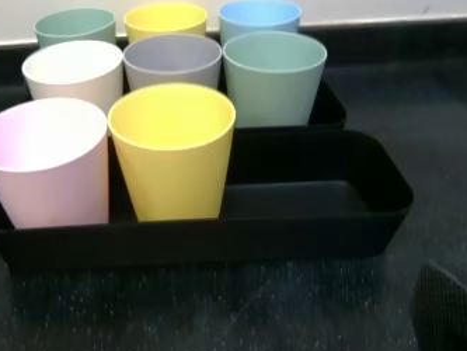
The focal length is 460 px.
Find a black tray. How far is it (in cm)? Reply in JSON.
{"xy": [317, 200], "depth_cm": 33.3}
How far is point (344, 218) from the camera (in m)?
0.264
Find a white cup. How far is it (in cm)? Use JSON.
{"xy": [52, 70], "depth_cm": 36.7}
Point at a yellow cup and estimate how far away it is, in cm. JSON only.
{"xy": [171, 120], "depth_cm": 30.7}
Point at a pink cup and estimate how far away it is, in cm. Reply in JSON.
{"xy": [39, 143], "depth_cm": 29.2}
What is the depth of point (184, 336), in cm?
25.1
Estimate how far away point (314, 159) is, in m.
0.336
